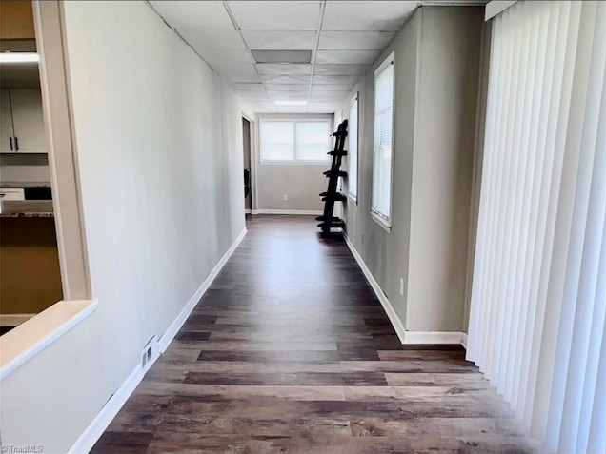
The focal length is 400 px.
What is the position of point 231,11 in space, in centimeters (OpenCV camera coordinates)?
(-46, -137, 253)

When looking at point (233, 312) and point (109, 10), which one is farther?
point (233, 312)

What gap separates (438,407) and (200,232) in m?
2.53

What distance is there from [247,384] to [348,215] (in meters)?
4.39

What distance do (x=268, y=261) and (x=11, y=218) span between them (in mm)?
2776

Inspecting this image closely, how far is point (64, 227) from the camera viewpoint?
1.78 meters

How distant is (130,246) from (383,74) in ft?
8.63

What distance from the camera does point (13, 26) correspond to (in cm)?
221

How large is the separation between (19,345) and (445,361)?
7.60 ft

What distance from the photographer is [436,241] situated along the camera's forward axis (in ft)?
8.86

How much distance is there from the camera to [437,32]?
2.48 meters

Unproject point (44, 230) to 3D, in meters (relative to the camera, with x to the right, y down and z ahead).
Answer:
(-1.98, 0.03, 3.04)

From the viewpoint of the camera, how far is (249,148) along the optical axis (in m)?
9.10

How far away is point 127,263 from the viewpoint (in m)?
2.19

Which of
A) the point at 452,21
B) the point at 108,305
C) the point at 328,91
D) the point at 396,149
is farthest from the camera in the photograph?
the point at 328,91

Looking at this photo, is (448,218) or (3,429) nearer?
(3,429)

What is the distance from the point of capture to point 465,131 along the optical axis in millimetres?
2566

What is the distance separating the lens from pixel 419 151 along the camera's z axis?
102 inches

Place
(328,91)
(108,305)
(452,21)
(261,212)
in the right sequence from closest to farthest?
(108,305) < (452,21) < (328,91) < (261,212)

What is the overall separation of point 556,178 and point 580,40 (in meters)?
0.54

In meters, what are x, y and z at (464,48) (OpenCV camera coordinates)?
(1.02, -1.13, 2.50)

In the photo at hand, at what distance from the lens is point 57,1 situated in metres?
1.63

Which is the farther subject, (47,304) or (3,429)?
(47,304)
